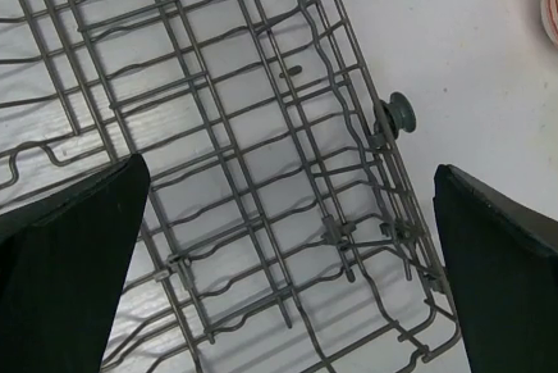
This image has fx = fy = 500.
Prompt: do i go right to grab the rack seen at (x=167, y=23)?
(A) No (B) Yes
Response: A

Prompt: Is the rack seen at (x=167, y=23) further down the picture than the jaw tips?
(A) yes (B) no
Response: B

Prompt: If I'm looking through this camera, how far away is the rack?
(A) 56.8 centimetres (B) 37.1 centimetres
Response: B

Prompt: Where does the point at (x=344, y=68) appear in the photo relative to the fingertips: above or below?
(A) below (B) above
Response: B

